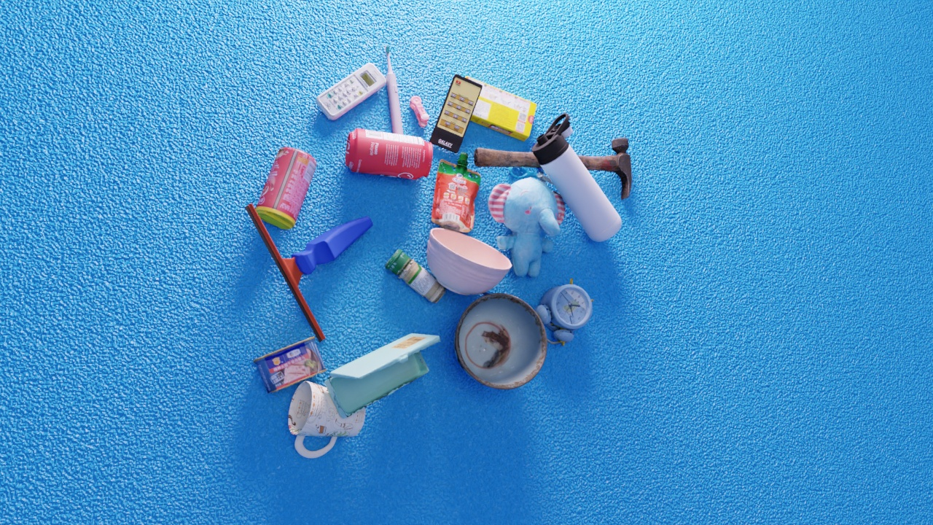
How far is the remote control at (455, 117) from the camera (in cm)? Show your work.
Edge pixels: (469, 79), (443, 148)
Actual size parallel to the image plane ≈ 13.5 cm
Size in pixels = √((469 - 443)² + (148 - 79)²) = 74 px
Focal length ≈ 670 px
Depth = focal length · actual size / size in pixels = 670 · 13.5 / 74 = 122.2 cm
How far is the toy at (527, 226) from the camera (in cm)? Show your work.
Edge pixels: (530, 176), (530, 277)
Actual size parallel to the image plane ≈ 18.2 cm
Size in pixels = 277 - 176 = 101 px
Depth = focal length · actual size / size in pixels = 670 · 18.2 / 101 = 120.7 cm
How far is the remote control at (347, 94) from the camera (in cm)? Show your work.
Edge pixels: (321, 111), (380, 71)
Actual size parallel to the image plane ≈ 12.7 cm
Size in pixels = √((380 - 321)² + (111 - 71)²) = 71 px
Depth = focal length · actual size / size in pixels = 670 · 12.7 / 71 = 119.8 cm
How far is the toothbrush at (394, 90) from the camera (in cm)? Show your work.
Edge pixels: (387, 46), (397, 134)
Actual size parallel to the image plane ≈ 16.1 cm
Size in pixels = √((397 - 387)² + (134 - 46)²) = 89 px
Depth = focal length · actual size / size in pixels = 670 · 16.1 / 89 = 121.2 cm
